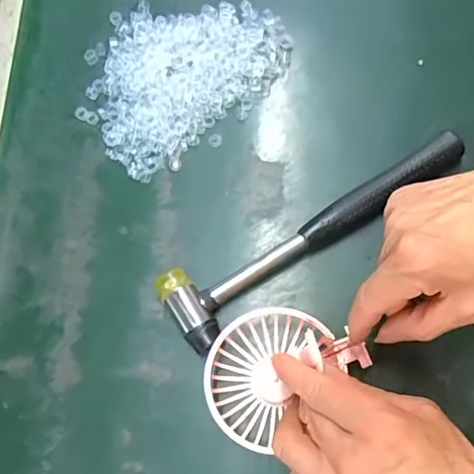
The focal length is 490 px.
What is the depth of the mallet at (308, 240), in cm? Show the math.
Endpoints: (180, 332), (453, 131)
Real size ~ 24.0 cm
Apparent size = sqrt((453 - 180)**2 + (332 - 131)**2) = 339 px
Distance = focal length * real size / apparent size = 490 * 24.0 / 339 = 34.7 cm
